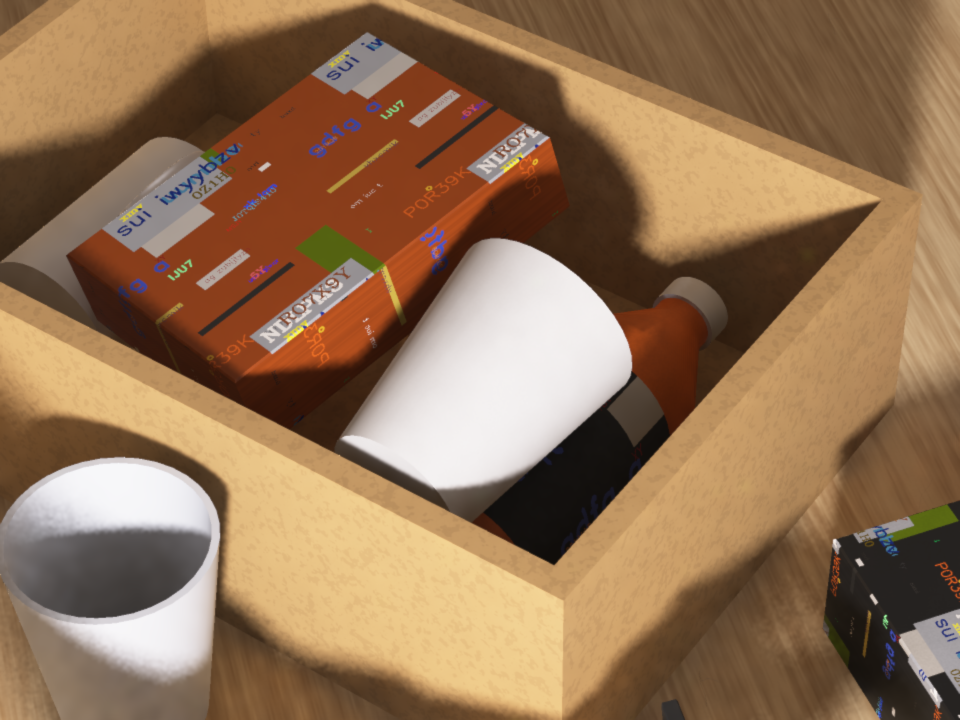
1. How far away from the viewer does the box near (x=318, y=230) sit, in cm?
105.7 cm.
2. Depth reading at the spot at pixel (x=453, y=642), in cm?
97.3 cm.
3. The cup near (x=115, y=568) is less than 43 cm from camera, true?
No.
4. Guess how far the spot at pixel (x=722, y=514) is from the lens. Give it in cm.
101.8 cm.
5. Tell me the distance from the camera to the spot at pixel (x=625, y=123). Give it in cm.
112.7 cm.
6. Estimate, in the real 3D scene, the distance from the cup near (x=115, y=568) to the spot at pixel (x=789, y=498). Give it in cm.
27.4 cm.
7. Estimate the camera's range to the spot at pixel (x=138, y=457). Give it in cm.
102.9 cm.
